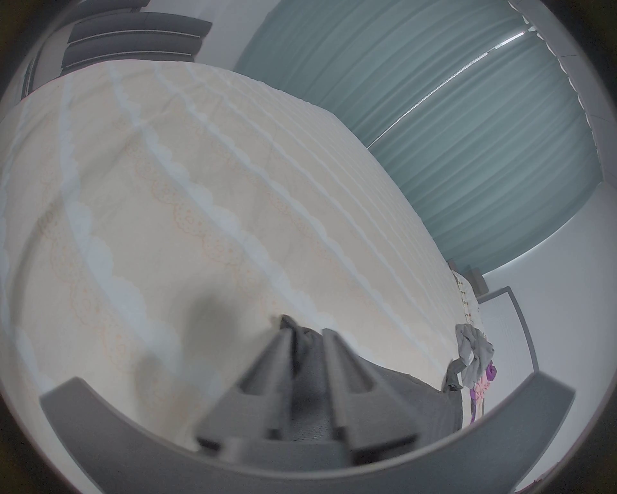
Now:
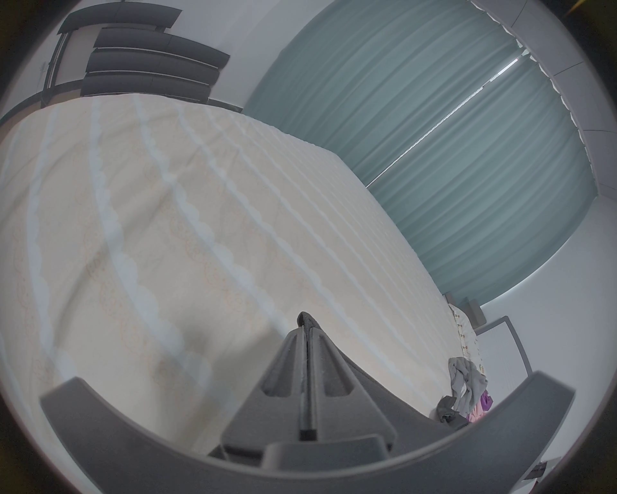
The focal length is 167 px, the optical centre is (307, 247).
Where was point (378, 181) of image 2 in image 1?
[380, 141]
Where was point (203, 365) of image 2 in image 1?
[170, 337]
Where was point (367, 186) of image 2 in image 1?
[368, 147]
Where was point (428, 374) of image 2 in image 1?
[440, 339]
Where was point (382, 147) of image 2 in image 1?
[382, 106]
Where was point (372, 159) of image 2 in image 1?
[372, 119]
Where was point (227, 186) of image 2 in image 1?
[208, 128]
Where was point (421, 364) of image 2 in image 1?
[433, 328]
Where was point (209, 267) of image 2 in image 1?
[181, 209]
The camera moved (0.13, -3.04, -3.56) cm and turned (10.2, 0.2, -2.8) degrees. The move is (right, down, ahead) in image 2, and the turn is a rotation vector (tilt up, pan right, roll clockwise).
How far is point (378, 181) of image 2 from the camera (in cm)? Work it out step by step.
Match in image 1: (380, 141)
Lens distortion: too large to triangulate
Depth ≈ 126.4 cm
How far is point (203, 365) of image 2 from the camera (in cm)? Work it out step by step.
Match in image 1: (170, 337)
Lens distortion: too large to triangulate
Depth ≈ 8.9 cm
